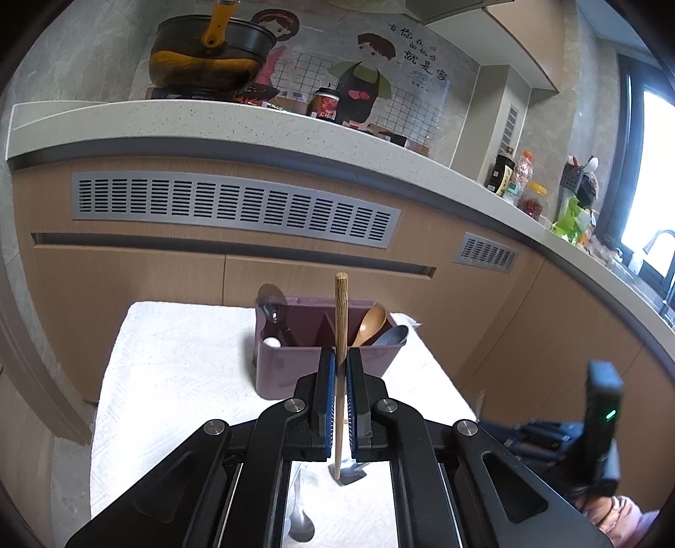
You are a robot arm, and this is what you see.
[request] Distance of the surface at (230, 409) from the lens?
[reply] 0.272 m
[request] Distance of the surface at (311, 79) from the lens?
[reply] 0.693 m
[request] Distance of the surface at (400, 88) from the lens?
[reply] 0.787 m
